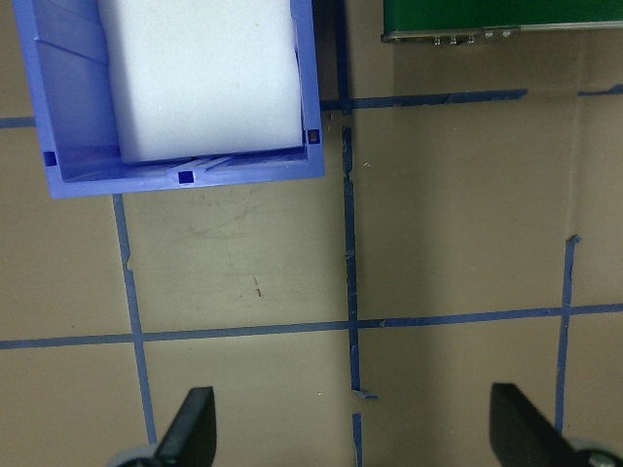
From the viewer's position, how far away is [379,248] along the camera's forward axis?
19.12 inches

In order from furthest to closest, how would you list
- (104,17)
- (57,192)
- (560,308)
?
(560,308) > (104,17) > (57,192)

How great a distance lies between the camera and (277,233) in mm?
482

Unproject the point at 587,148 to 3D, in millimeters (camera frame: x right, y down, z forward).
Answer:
(279, -88, 462)

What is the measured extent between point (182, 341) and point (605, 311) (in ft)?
1.566

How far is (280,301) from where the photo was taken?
0.499 meters

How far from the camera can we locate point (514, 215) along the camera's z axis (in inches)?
18.82

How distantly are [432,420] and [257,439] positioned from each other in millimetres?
210

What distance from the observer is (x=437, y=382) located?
1.715 ft

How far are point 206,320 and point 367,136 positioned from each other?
10.49 inches

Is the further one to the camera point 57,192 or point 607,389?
point 607,389

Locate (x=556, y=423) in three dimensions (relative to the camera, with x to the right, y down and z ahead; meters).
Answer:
(0.287, 0.227, 0.536)

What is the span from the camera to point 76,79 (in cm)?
36.9

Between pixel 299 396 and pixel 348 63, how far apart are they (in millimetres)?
371

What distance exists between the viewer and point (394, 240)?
0.484 m

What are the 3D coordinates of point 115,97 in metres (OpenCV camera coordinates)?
(-0.190, -0.129, 0.427)

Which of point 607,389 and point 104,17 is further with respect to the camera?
point 607,389

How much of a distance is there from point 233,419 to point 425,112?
0.408m

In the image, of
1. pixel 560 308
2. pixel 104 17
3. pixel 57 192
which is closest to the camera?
pixel 57 192

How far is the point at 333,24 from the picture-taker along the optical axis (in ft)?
1.425

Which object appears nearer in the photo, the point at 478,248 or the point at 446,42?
the point at 446,42

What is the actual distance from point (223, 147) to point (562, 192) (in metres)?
0.352

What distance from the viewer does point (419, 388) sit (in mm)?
524
